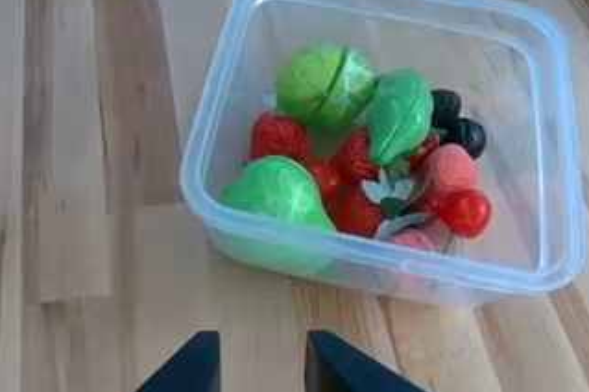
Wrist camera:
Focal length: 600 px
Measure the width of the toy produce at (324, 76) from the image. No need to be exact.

Width-wise, the toy produce at (324, 76) comes in at 50 millimeters.

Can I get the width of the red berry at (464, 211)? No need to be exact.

The physical width of the red berry at (464, 211) comes out to 24 millimeters.

